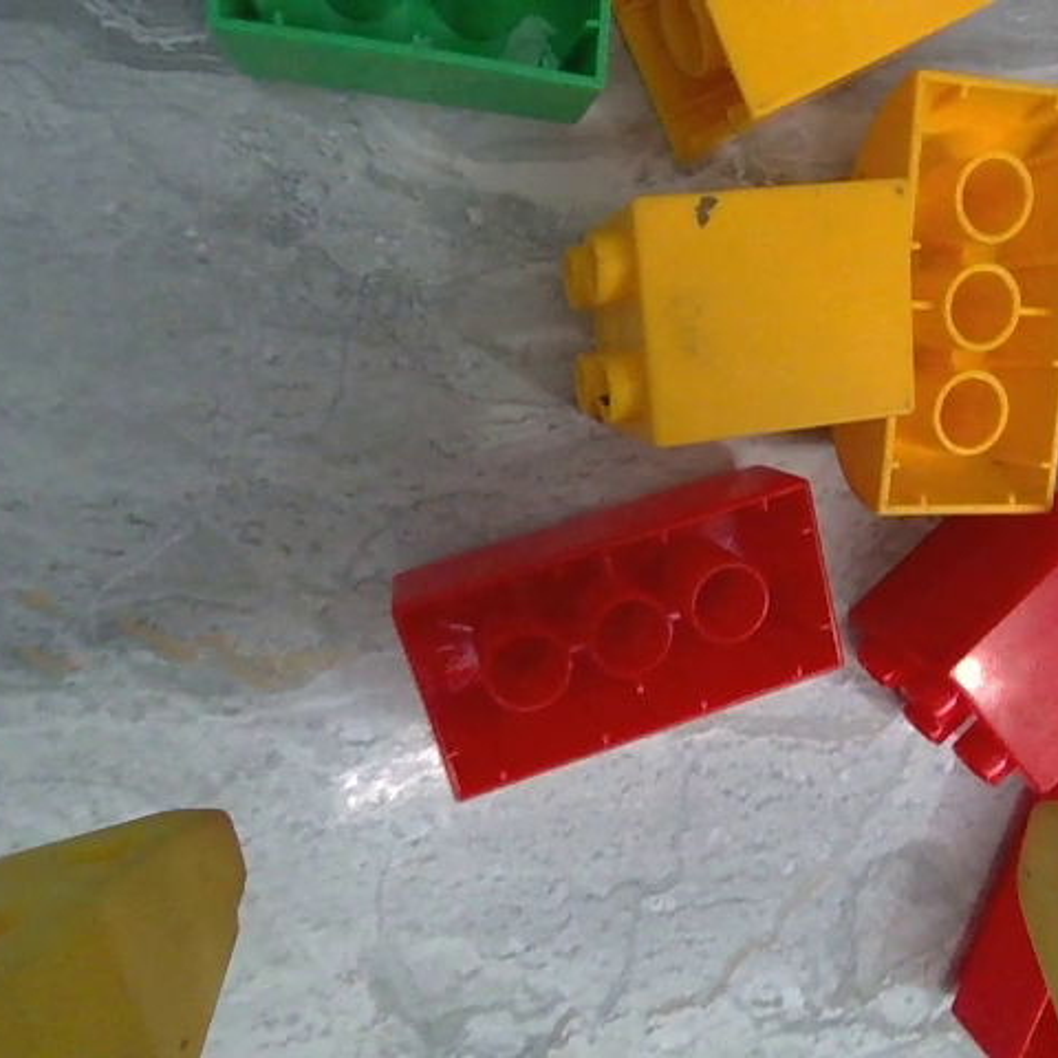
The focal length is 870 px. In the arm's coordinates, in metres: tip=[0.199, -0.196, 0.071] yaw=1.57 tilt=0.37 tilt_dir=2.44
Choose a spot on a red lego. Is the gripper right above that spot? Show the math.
Red lego: at (567, 640)
Spot straight below the gripper: (565, 723)
Error right in the picture ≈ 0.001 m
Error up in the picture ≈ 0.012 m
Picture right, in the arm's axes = (cos(yaw), sin(yaw)) = (cos(1.57), sin(1.57)) = (0.001, 1.000)
Picture up, in the arm's axes = (-sin(yaw), cos(yaw)) = (-1.000, 0.001)
Move = error right × picture right + error up × picture up = 0.001 × (0.001, 1.000) + 0.012 × (-1.000, 0.001) = (-0.012, 0.001) m
Goal = tip + move = (0.199, -0.196) + (-0.012, 0.001) = (0.187, -0.195) m
Length of the move = √((-0.012)² + 0.001²) = 0.012 m
Lined up (within 0.02 m)? 0.012 < 0.02, so yes
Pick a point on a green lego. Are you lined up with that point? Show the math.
Green lego: at (512, 56)
Spot straight below the gripper: (565, 723)
Error right in the picture ≈ -0.005 m
Error up in the picture ≈ 0.095 m
Picture right, in the arm's axes = (cos(yaw), sin(yaw)) = (cos(1.57), sin(1.57)) = (0.001, 1.000)
Picture up, in the arm's axes = (-sin(yaw), cos(yaw)) = (-1.000, 0.001)
Move = error right × picture right + error up × picture up = -0.005 × (0.001, 1.000) + 0.095 × (-1.000, 0.001) = (-0.095, -0.005) m
Goal = tip + move = (0.199, -0.196) + (-0.095, -0.005) = (0.104, -0.201) m
Length of the move = √((-0.095)² + (-0.005)²) = 0.095 m
Lined up (within 0.02 m)? 0.095 ≥ 0.02, so no
